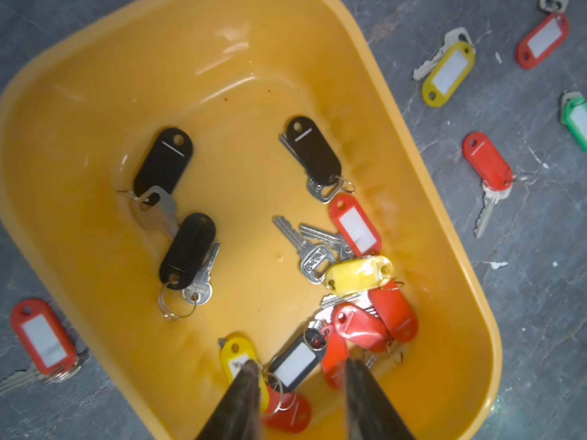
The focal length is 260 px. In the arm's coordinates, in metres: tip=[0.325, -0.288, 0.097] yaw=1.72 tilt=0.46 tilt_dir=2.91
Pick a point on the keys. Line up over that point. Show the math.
Keys: pixel (358, 324)
Spot straight below the gripper: (280, 296)
Offset right in the image ≈ 0.056 m
Offset up in the image ≈ -0.020 m
Image right, in the arm's axes = (cos(yaw), sin(yaw)) = (cos(1.72), sin(1.72)) = (-0.149, 0.989)
Image up, in the arm's axes = (-sin(yaw), cos(yaw)) = (-0.989, -0.149)
Move = offset right × image right + offset up × image up = 0.056 × (-0.149, 0.989) + (-0.020) × (-0.989, -0.149) = (0.011, 0.058) m
Target = tip + move = (0.325, -0.288) + (0.011, 0.058) = (0.336, -0.230) m
Distance to move = √(0.011² + 0.058²) = 0.059 m
Lined up to begin with (within 0.02 m)? 0.059 ≥ 0.02, so no
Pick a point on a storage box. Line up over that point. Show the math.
Storage box: pixel (68, 125)
Spot straight below the gripper: (280, 296)
Offset right in the image ≈ -0.102 m
Offset up in the image ≈ 0.094 m
Image right, in the arm's axes = (cos(yaw), sin(yaw)) = (cos(1.72), sin(1.72)) = (-0.149, 0.989)
Image up, in the arm's axes = (-sin(yaw), cos(yaw)) = (-0.989, -0.149)
Move = offset right × image right + offset up × image up = -0.102 × (-0.149, 0.989) + 0.094 × (-0.989, -0.149) = (-0.078, -0.115) m
Target = tip + move = (0.325, -0.288) + (-0.078, -0.115) = (0.247, -0.403) m
Distance to move = √((-0.078)² + (-0.115)²) = 0.139 m
Lined up to begin with (within 0.02 m)? 0.139 ≥ 0.02, so no
